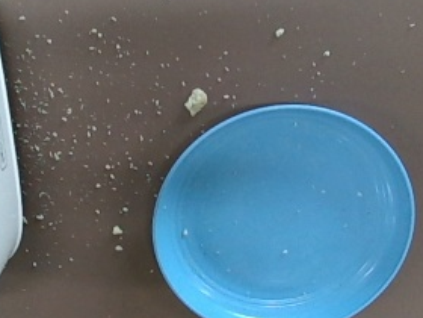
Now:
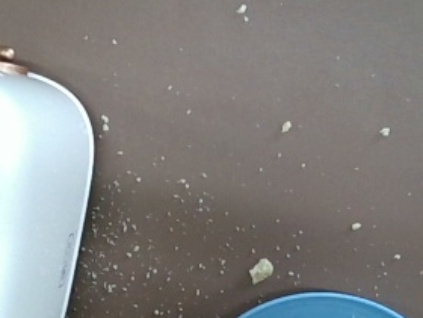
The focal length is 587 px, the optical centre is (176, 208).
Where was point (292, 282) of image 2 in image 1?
[229, 105]
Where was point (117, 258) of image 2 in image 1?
[53, 125]
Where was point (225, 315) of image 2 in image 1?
[174, 153]
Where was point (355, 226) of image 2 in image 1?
[279, 32]
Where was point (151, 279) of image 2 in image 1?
[93, 137]
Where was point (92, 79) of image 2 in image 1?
out of view
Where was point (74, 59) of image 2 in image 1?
out of view
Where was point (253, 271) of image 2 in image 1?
[188, 104]
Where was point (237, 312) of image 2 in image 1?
[184, 147]
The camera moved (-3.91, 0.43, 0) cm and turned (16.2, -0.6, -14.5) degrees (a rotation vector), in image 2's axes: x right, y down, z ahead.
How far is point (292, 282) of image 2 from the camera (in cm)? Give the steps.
Match in image 1: (229, 105)
Lens distortion: small
With the camera's turn undone = (229, 105) rotated by (-16.2, 0.6, 14.5) degrees = (238, 288)
Disparity in x = 238 − 292 = -54 px
Pixels from centre = 238 − 176 = 62 px
Depth = (focal length × move right − pixels from centre × move ahead) / disparity = (587 × (-3.91) − 62 × 0) / (-54) = (-2295.17 − 0) / (-54) = -2295.17 / (-54) = 42.5 cm
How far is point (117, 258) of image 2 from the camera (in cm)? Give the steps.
Match in image 1: (53, 125)
Lens distortion: small
With the camera's turn undone = (53, 125) rotated by (-16.2, 0.6, 14.5) degrees = (64, 263)
Disparity in x = 64 − 117 = -53 px
Pixels from centre = 64 − 176 = -112 px
Depth = (focal length × move right − pixels from centre × move ahead) / disparity = (587 × (-3.91) − (-112) × 0) / (-53) = (-2295.17 − 0) / (-53) = -2295.17 / (-53) = 43.3 cm
